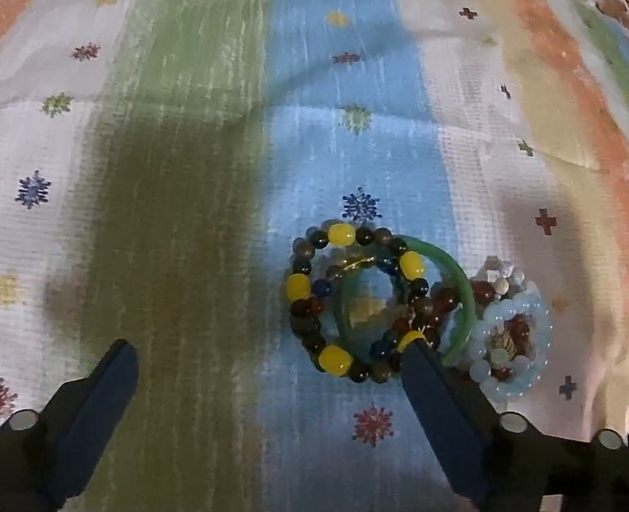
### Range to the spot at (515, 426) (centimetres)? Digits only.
7.3

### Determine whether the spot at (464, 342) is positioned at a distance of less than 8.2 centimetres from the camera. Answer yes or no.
No

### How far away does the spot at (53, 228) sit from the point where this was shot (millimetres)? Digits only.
164

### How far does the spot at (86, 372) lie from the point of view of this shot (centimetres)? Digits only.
14.7

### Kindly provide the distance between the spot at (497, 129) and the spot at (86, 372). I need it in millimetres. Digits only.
307

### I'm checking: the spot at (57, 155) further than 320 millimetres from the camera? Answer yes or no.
No

